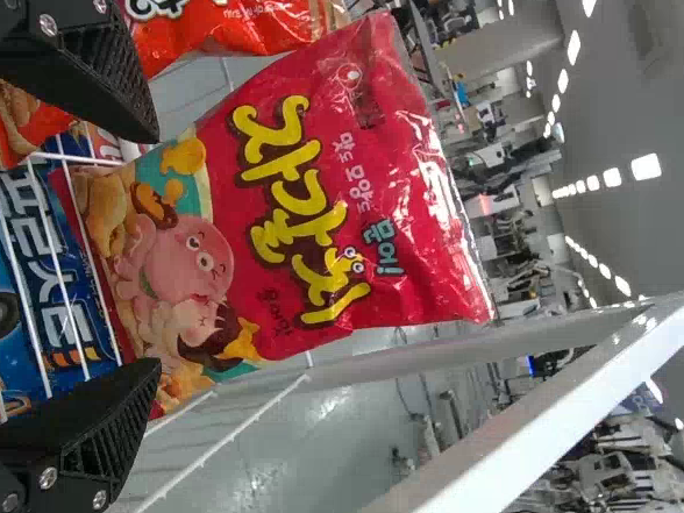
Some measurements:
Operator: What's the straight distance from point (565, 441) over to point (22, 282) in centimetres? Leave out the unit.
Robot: 32.9
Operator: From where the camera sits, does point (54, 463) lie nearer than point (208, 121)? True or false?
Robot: true
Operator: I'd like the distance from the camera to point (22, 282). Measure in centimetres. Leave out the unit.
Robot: 30.4
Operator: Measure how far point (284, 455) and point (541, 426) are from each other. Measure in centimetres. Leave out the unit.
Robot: 200.2
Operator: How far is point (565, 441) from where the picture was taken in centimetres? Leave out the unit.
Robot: 14.5
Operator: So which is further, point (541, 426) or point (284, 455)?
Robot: point (284, 455)
